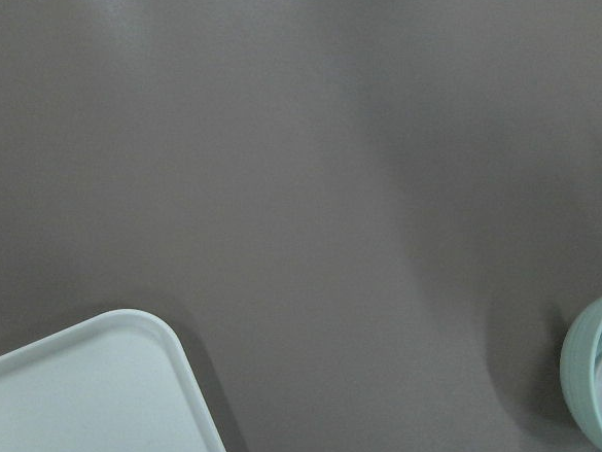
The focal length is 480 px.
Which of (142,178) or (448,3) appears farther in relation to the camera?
(448,3)

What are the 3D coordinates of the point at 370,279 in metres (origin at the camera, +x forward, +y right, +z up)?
(0.339, 0.049, -0.038)

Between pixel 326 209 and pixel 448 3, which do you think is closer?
pixel 326 209

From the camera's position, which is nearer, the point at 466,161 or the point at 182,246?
the point at 182,246

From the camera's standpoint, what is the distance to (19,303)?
0.278 meters

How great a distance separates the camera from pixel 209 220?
315 millimetres

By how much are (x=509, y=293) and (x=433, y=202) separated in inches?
3.62

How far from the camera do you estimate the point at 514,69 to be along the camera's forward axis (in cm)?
40.4

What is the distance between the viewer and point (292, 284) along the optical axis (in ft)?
1.062

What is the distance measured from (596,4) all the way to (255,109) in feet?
1.125

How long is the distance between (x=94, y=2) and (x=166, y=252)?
174mm

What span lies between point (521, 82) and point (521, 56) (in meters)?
0.025

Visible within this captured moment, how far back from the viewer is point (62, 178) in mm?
295

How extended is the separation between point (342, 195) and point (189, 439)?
18.9 centimetres

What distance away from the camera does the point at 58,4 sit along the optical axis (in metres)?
0.311

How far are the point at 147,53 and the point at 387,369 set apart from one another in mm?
271

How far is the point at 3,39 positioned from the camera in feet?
0.980

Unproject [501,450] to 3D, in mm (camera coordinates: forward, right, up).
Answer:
(346, 145, -163)

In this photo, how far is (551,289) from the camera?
379mm

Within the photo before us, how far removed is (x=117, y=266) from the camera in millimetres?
296

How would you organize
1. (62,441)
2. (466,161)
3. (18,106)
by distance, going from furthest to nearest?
(466,161)
(18,106)
(62,441)

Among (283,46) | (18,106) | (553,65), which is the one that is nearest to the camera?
(18,106)

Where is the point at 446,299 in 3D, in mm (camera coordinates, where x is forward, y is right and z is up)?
(353, 106, -54)
